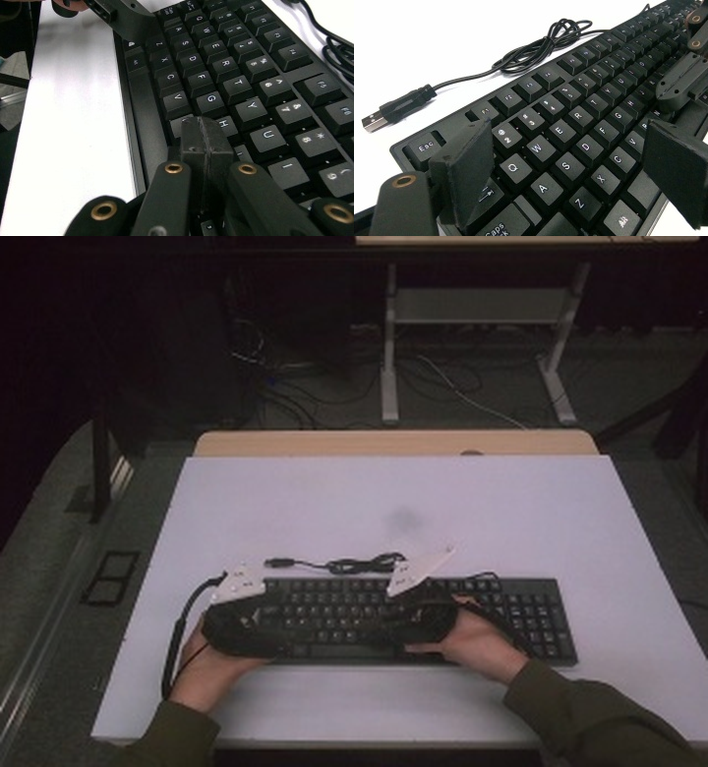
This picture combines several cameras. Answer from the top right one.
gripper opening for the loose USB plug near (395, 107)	0.013 m
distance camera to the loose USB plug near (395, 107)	0.138 m
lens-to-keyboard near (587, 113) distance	0.148 m
